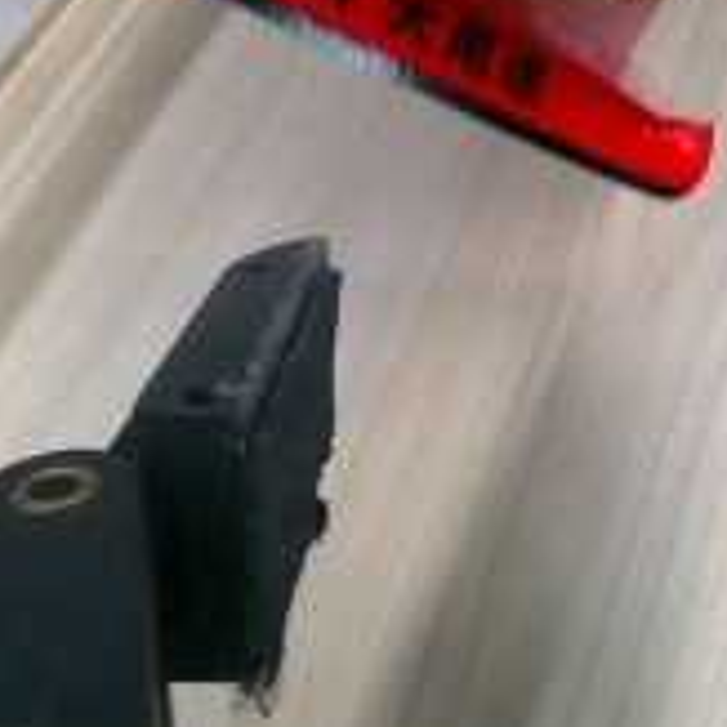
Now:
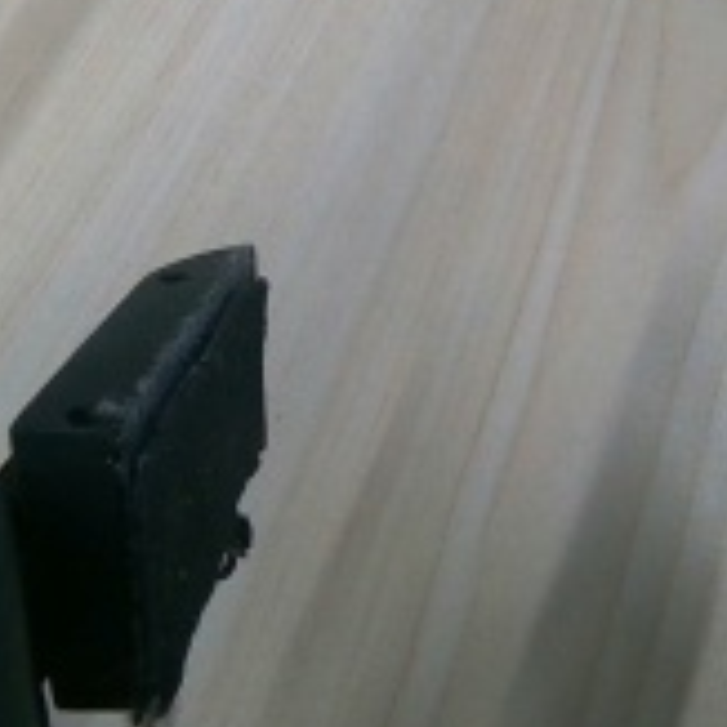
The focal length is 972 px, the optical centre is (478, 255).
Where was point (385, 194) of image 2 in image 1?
[405, 291]
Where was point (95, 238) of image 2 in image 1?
[150, 320]
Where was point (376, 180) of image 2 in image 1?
[398, 278]
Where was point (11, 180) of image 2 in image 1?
[78, 266]
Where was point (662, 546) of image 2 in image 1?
[638, 614]
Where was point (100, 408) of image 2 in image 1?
on the gripper
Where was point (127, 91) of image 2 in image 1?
[182, 190]
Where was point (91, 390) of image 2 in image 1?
on the gripper
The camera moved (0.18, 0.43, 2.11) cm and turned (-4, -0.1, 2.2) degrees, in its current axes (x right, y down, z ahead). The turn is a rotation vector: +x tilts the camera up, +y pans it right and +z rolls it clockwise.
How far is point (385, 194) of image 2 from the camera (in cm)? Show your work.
Match in image 1: (405, 291)
Lens distortion: small
Without the rotation = (405, 291) rotated by (4, 0.1, -2.2) degrees = (407, 226)
Shift in y = 226 - 194 = 32 px
Pixels from centre = 226 - 255 = -29 px
Depth = (focal length * move down - pixels from centre * move ahead) / shift = (972 * 0.43 - (-29) * 2.11) / 32 = (417.96 - (-61.19)) / 32 = 479.15 / 32 = 15.0 cm
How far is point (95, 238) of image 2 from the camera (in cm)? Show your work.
Match in image 1: (150, 320)
Lens distortion: small
Without the rotation = (150, 320) rotated by (4, 0.1, -2.2) degrees = (154, 265)
Shift in x = 154 - 95 = 59 px
Pixels from centre = 154 - 478 = -324 px
Depth = (focal length * move right - pixels from centre * move ahead) / shift = (972 * 0.18 - (-324) * 2.11) / 59 = (174.96 - (-683.64)) / 59 = 858.6 / 59 = 14.6 cm
